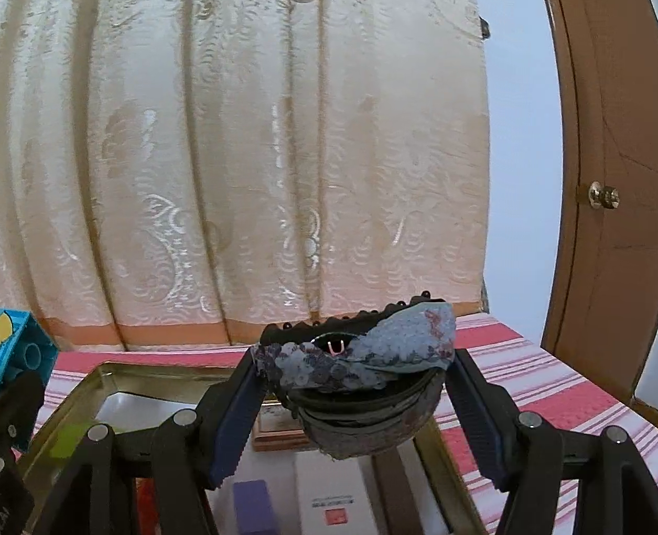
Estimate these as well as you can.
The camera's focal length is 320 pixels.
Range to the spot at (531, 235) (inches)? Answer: 20.7
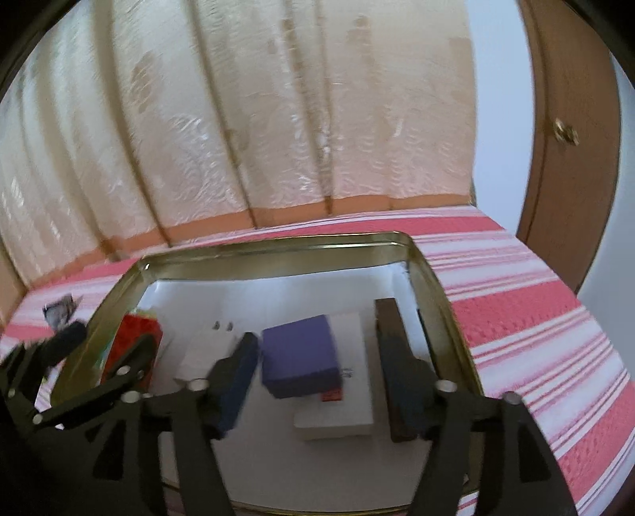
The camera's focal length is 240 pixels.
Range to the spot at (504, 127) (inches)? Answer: 13.1
